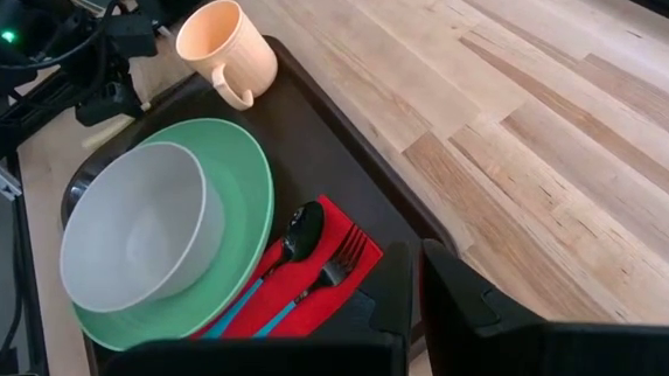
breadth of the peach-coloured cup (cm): 7.8
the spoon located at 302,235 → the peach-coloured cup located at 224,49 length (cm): 21.6
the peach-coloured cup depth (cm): 39.7
